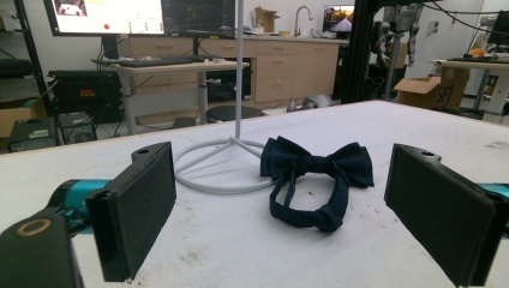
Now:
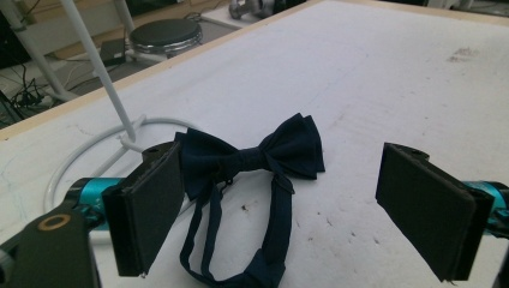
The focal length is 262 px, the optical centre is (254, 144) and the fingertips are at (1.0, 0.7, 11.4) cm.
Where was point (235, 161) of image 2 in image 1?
[309, 161]
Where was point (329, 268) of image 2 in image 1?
[376, 232]
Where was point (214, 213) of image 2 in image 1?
[291, 189]
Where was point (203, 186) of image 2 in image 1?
[284, 172]
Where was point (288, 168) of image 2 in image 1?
[346, 175]
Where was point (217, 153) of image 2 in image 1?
[297, 154]
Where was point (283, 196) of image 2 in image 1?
[344, 184]
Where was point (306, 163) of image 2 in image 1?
[360, 176]
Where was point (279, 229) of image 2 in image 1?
[339, 198]
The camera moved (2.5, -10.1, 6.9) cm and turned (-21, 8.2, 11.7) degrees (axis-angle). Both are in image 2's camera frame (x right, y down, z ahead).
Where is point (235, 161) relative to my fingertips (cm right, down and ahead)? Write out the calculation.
In image 1: (309, 161)
Lens distortion: small
With the camera's turn undone = (309, 161) rotated by (21, -8.2, -11.7) degrees = (265, 55)
Shift in y = 55 − 161 = -106 px
Pixels from centre = 55 − 144 = -89 px
Depth = (focal length × move down − pixels from centre × move ahead) ÷ shift = (262 × (-10.1) − (-89) × 6.9) ÷ (-106) = (-2646.2 − (-614.1)) ÷ (-106) = -2032.1 ÷ (-106) = 19.2 cm
Right of the camera = (x − centre x) × depth ÷ focal length = (235 − 254) × 19.2 ÷ 262 = -1.4 cm
Down from the camera = (y − centre y) × depth ÷ focal length = (161 − 144) × 19.2 ÷ 262 = 1.2 cm
From the fingertips = (right, down, depth) − fingertips = (-1.4, 1.2, 19.2) − (1.0, 0.7, 11.4) = (-2.4, 0.5, 7.8) cm
Between the fingers? no
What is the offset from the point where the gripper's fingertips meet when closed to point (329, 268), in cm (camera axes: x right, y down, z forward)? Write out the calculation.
In image 1: (376, 232)
Lens distortion: small
With the camera's turn undone = (376, 232) rotated by (21, -8.2, -11.7) degrees = (334, 111)
Shift in y = 111 − 268 = -157 px
Pixels from centre = 111 − 144 = -33 px
Depth = (focal length × move down − pixels from centre × move ahead) ÷ shift = (262 × (-10.1) − (-33) × 6.9) ÷ (-157) = (-2646.2 − (-227.7)) ÷ (-157) = -2418.5 ÷ (-157) = 15.4 cm
Right of the camera = (x − centre x) × depth ÷ focal length = (329 − 254) × 15.4 ÷ 262 = 4.4 cm
Down from the camera = (y − centre y) × depth ÷ focal length = (268 − 144) × 15.4 ÷ 262 = 7.3 cm
From the fingertips = (right, down, depth) − fingertips = (4.4, 7.3, 15.4) − (1.0, 0.7, 11.4) = (3.4, 6.6, 4.0) cm
Between the fingers? no
